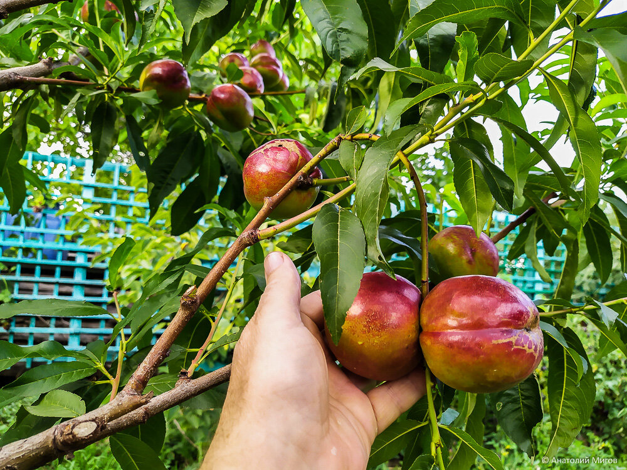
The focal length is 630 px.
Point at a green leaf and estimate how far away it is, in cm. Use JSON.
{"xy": [580, 140], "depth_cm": 40.0}
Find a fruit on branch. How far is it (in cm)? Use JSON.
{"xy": [480, 334], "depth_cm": 39.6}
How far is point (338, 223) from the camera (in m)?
0.39
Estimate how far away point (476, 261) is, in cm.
49.5
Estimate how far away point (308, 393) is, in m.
0.41
